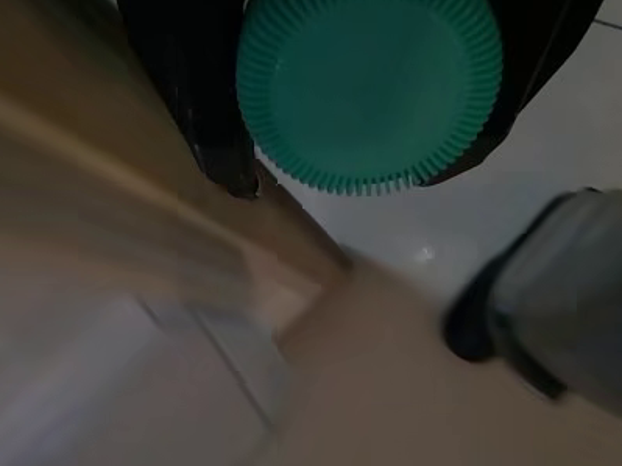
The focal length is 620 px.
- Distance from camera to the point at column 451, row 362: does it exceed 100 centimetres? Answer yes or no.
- no
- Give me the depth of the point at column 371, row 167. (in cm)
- That's 8.0 centimetres.
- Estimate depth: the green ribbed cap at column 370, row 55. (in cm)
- 7.1 centimetres from the camera.
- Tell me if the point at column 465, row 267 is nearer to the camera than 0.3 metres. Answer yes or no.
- no
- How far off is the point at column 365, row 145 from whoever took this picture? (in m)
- That's 0.078 metres.
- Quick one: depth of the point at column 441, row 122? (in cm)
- Roughly 7.6 centimetres.
